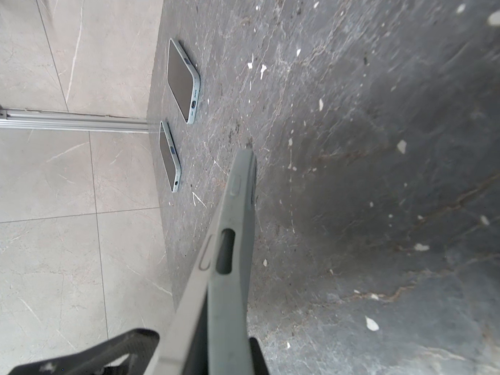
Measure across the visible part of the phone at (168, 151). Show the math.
Physical size ~ 15.5 cm
Endpoints: (161, 121), (178, 188)
Size in pixels = sqrt((178 - 161)**2 + (188 - 121)**2) = 69 px
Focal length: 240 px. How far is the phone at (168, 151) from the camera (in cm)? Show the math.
Distance from the camera = focal length * physical size / size in pixels = 240 * 15.5 / 69 = 53.9 cm
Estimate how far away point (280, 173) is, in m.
0.211
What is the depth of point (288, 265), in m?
0.212
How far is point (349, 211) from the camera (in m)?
0.153
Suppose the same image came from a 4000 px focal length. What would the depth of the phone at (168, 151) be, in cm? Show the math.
Distance from the camera = focal length * physical size / size in pixels = 4000 * 15.5 / 69 = 898.6 cm
